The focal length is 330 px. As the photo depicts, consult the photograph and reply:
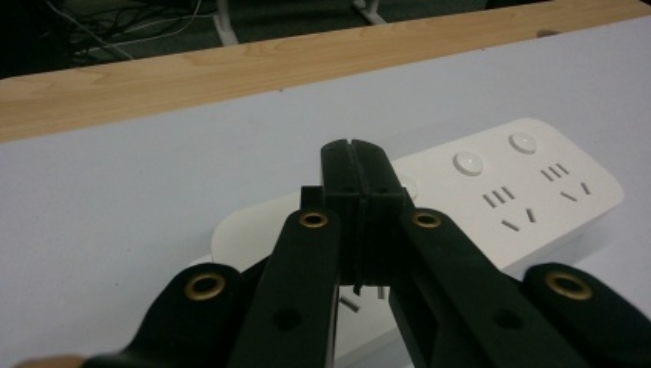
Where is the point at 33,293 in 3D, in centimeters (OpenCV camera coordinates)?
(-12.4, 4.6, 14.0)

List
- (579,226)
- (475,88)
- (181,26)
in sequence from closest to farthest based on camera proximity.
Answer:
(579,226)
(475,88)
(181,26)

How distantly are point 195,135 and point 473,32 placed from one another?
0.331 meters

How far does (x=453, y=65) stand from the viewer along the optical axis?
289 mm

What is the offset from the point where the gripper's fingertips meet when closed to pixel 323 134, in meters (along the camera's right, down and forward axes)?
(-0.006, -0.028, 0.111)

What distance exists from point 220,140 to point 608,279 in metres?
0.232

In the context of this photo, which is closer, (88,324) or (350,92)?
(88,324)

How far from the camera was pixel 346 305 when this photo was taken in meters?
0.118

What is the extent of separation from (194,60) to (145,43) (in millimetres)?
1409

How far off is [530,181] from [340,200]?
131 millimetres

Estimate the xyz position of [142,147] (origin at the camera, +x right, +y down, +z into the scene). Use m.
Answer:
(-0.108, -0.021, 0.195)

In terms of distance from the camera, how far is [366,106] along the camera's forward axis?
0.240 meters

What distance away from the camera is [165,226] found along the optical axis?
0.166 meters

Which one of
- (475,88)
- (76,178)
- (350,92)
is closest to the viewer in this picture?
(76,178)

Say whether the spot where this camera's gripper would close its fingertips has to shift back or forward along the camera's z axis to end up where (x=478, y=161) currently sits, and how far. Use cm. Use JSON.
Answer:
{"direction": "forward", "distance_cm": 6.1}

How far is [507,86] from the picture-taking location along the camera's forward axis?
0.280 meters

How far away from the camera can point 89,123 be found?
0.230 m

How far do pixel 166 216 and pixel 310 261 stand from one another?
0.434ft

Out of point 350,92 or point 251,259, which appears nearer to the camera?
point 251,259

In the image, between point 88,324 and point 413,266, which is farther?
point 88,324

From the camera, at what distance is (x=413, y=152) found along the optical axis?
8.59 inches

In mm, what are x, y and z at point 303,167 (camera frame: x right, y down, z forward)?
(-13, -10, 200)

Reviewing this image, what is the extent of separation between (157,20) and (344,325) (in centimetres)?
181.6

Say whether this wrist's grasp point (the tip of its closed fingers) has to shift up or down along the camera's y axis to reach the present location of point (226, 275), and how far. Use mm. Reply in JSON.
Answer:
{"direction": "down", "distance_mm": 22}

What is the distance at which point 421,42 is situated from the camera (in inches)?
13.72

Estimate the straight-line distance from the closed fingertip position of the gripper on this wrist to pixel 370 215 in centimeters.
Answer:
3.0

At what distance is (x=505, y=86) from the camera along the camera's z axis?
28.0 centimetres
